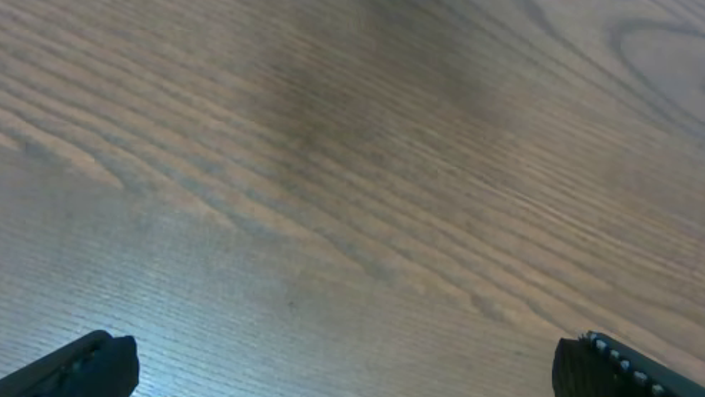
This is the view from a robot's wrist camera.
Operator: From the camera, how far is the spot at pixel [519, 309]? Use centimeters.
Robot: 33.7 centimeters.
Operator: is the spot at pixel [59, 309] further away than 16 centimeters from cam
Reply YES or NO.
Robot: YES.
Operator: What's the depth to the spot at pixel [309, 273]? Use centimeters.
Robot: 30.4 centimeters.
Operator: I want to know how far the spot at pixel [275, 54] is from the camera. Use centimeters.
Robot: 31.1 centimeters.
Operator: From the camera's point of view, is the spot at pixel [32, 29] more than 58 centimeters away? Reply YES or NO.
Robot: NO.
